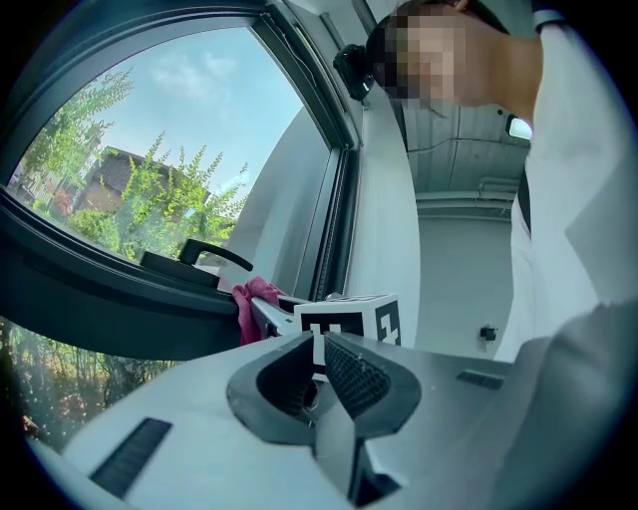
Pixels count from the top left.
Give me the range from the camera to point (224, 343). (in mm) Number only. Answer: 182
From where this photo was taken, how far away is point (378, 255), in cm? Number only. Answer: 45.3
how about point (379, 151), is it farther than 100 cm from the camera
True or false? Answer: False.
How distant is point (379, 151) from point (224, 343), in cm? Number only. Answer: 89.4
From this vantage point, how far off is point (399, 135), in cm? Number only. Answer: 59.2
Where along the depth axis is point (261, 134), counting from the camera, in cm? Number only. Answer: 168.1
